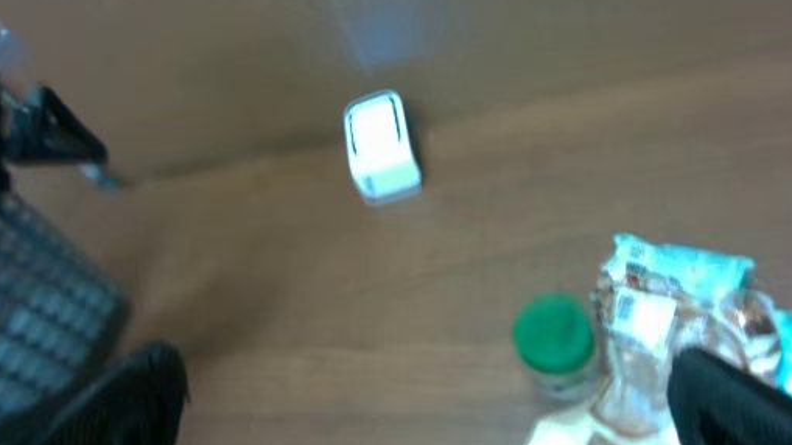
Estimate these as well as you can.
Operator: Is the green-lidded jar more than 4cm wide, edge to edge? Return a boolean.
Robot: true
Operator: I want to know how far the green-lidded jar is from the camera. (in cm) Round it. Number only.
Robot: 41
